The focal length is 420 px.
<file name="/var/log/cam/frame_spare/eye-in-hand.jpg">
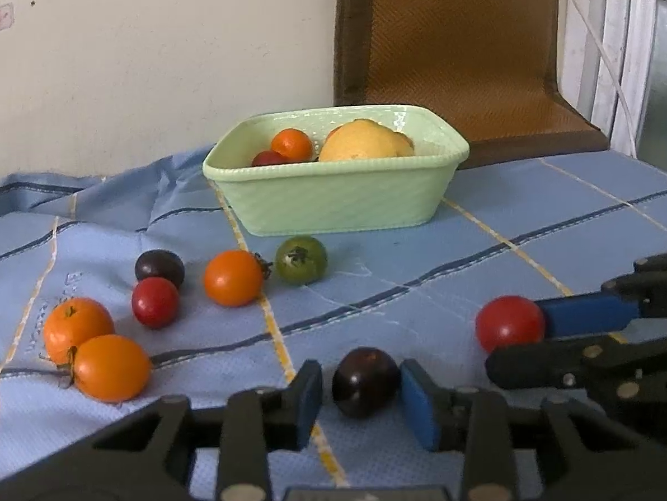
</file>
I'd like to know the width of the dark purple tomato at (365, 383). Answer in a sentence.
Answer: The width across the dark purple tomato at (365, 383) works out to 2.7cm.
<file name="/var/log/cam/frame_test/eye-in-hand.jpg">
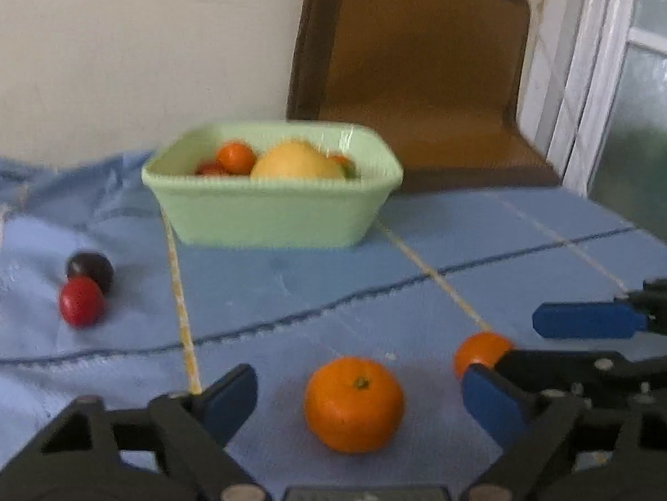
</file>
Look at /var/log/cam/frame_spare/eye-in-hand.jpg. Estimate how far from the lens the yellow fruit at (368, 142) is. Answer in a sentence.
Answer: The estimated depth of the yellow fruit at (368, 142) from the camera is 24.8cm.
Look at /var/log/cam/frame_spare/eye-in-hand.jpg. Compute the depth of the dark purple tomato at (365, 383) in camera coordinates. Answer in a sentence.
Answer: Looking through the camera, the dark purple tomato at (365, 383) is about 14.2cm away.
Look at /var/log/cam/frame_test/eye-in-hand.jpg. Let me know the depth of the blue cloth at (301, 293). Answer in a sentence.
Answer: The blue cloth at (301, 293) sits 23.2cm from the camera.
